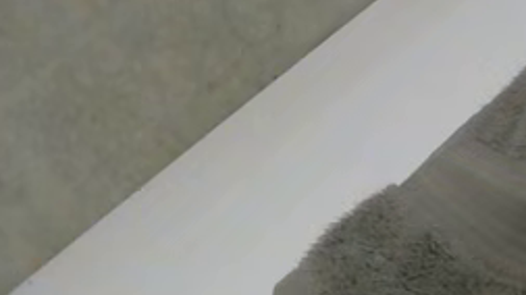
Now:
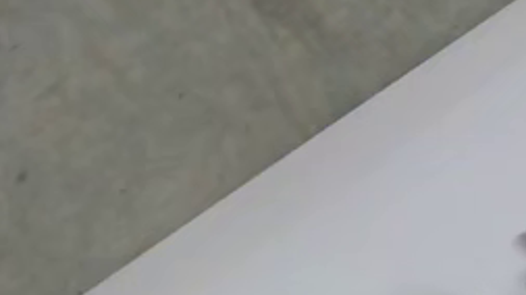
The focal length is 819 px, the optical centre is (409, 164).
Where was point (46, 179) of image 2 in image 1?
out of view
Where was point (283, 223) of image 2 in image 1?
out of view
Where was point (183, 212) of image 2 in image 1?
out of view
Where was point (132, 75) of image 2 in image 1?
out of view
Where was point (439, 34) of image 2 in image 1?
out of view
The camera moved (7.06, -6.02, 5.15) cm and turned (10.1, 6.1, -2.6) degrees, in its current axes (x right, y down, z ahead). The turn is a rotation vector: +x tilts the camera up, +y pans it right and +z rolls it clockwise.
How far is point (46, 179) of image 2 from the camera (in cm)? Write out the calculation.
Same point in image 1: out of view, so can't triangulate
Depth: about 61.2 cm
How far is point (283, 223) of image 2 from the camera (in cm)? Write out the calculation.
Same point in image 1: out of view, so can't triangulate
Depth: about 52.0 cm
